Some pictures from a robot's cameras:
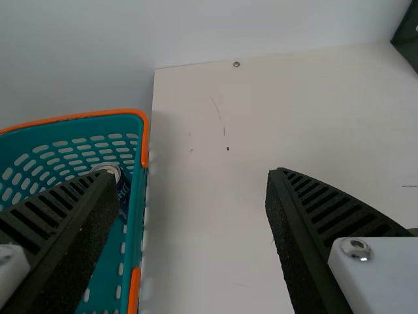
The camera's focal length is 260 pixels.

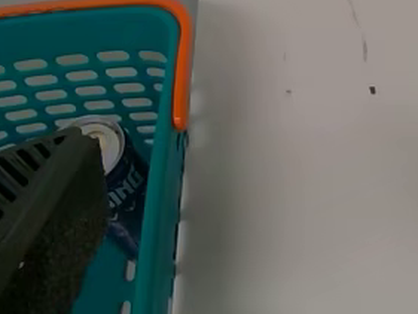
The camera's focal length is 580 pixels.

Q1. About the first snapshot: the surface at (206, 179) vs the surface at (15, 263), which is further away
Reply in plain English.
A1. The surface at (206, 179).

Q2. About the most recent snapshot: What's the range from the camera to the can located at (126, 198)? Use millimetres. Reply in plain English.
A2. I'd say 412 millimeters.

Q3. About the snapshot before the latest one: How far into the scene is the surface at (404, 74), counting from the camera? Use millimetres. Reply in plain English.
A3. I'd say 456 millimeters.

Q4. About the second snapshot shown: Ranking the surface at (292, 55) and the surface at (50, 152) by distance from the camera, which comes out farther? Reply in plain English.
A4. The surface at (292, 55), I'd say.

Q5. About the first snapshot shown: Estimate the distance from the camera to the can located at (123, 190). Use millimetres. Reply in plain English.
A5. Roughly 390 millimeters.

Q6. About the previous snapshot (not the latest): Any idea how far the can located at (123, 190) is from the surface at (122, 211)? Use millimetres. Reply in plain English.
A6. Best guess: 52 millimeters.

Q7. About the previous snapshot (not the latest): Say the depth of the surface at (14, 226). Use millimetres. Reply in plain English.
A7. Depth: 76 millimeters.

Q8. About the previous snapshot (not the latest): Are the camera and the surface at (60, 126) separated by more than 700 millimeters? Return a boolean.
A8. False

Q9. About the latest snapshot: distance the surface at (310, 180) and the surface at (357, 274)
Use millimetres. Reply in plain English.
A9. Approximately 66 millimeters.

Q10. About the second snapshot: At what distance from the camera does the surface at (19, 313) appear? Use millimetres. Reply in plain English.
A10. It's about 92 millimeters away.

